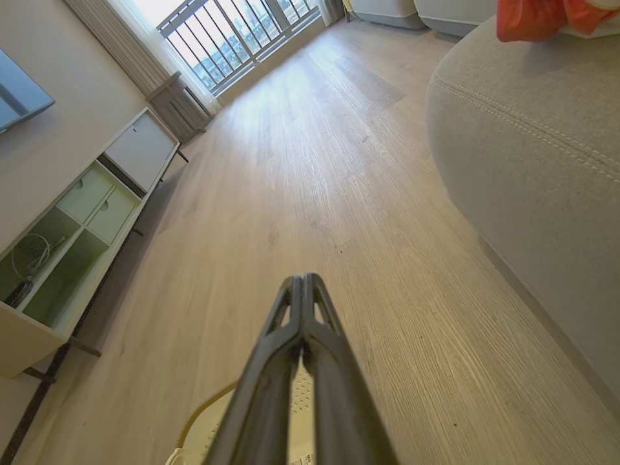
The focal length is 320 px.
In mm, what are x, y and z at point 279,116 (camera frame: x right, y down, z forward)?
(-196, -751, 2073)

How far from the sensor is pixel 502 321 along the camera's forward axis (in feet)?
1.68

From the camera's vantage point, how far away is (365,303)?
2.272 feet

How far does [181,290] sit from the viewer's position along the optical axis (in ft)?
3.97

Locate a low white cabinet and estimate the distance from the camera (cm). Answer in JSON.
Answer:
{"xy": [69, 227], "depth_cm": 140.4}

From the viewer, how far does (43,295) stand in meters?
1.36

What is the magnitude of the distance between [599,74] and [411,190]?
2.018 feet

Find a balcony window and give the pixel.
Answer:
(230, 31)

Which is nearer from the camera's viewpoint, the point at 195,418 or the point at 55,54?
the point at 195,418

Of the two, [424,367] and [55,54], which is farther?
[55,54]

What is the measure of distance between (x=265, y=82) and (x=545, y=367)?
3312mm

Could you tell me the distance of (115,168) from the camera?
5.881 feet

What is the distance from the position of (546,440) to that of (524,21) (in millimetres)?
468

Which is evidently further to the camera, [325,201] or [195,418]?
[325,201]

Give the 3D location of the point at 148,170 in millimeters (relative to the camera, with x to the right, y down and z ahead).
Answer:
(-1054, -406, 2055)

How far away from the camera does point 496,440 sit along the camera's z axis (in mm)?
419

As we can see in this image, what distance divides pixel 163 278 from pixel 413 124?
1.18m

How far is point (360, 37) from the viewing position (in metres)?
2.28

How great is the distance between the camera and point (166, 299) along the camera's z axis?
1228mm
